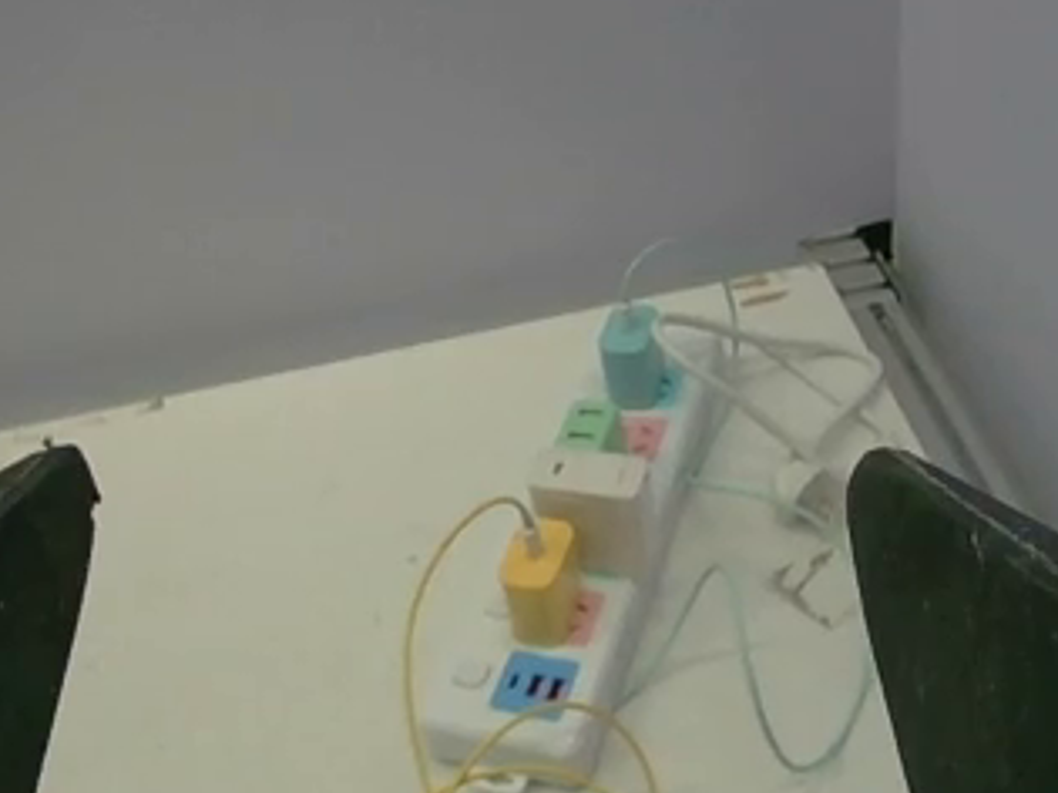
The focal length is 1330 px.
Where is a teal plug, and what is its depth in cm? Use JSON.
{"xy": [636, 367], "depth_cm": 71.8}
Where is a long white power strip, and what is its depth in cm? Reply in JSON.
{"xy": [623, 502], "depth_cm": 61.4}
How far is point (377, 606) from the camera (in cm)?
69.9
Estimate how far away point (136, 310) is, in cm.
87.7
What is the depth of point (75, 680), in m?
0.69
